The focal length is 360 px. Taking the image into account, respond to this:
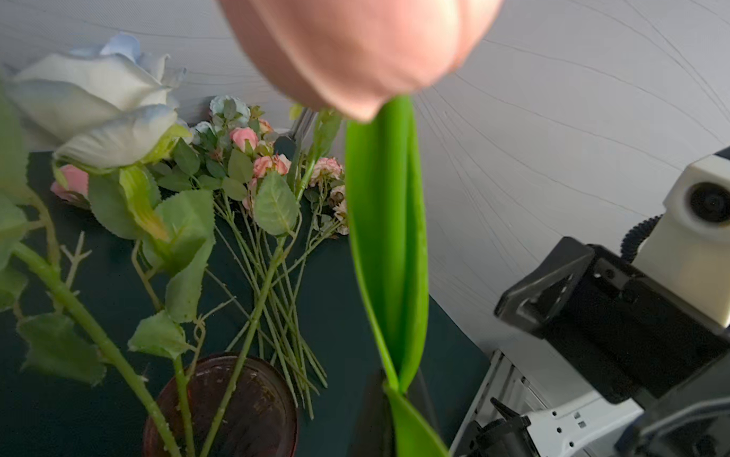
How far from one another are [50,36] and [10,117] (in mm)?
468

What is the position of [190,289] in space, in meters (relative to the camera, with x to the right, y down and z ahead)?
(-0.100, 0.031, 0.218)

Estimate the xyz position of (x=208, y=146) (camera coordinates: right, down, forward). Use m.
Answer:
(-0.295, -0.150, 0.691)

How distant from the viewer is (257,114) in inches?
31.69

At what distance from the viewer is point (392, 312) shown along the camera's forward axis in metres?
0.091

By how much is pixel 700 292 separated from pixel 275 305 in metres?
0.523

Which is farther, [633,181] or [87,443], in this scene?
[633,181]

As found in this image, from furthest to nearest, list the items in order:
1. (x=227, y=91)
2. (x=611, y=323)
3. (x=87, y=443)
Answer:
(x=227, y=91)
(x=87, y=443)
(x=611, y=323)

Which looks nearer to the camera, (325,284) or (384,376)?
(384,376)

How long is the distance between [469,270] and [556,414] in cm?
33.7

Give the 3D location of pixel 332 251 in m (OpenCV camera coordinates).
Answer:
(-0.063, 0.039, 0.751)

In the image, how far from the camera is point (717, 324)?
0.187 meters

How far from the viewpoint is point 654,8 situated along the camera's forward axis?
1.672 ft

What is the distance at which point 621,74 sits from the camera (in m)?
0.555

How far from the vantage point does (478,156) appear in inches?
28.74

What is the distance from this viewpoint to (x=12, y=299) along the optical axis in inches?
5.81

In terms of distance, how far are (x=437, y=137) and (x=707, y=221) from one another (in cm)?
62.6

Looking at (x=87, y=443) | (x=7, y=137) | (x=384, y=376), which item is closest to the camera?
(x=384, y=376)

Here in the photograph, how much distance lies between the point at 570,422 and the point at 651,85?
1.642ft

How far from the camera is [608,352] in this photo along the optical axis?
226mm

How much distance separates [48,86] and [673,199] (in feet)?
0.998

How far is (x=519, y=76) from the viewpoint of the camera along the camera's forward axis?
0.648 meters

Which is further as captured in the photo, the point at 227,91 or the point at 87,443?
the point at 227,91
